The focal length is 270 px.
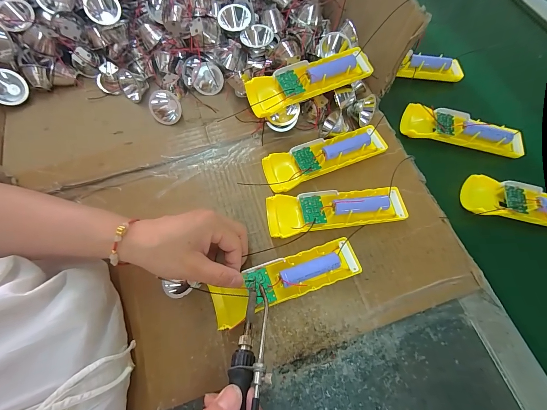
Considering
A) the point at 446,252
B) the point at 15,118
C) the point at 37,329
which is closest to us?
the point at 37,329

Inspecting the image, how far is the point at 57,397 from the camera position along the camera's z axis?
173 mm

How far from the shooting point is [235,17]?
34.1 centimetres

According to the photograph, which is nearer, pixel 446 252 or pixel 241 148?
pixel 446 252

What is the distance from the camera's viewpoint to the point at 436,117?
1.165 ft

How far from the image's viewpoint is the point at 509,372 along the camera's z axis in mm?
264

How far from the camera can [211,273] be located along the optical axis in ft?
0.796

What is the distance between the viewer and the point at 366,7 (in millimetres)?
337

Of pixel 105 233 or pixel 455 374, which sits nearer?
pixel 105 233

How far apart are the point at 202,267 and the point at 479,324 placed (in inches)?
11.22

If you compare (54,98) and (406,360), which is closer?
(406,360)

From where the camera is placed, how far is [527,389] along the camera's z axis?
257 mm

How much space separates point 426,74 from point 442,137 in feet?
0.360

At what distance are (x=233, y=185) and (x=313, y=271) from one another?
0.147 metres

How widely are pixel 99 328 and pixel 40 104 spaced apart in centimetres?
31.4

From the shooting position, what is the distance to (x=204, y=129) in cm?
36.0

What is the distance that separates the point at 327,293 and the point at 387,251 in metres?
0.085

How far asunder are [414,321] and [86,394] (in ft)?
0.972

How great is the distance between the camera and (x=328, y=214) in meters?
0.304

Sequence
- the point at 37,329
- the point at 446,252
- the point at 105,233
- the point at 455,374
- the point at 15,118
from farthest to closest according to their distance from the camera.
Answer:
the point at 15,118
the point at 446,252
the point at 455,374
the point at 105,233
the point at 37,329

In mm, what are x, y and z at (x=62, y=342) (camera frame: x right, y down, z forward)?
(-153, 99, 193)

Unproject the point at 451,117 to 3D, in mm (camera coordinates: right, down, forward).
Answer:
(234, -116, 351)

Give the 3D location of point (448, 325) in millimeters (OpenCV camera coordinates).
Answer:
(181, 124, 282)
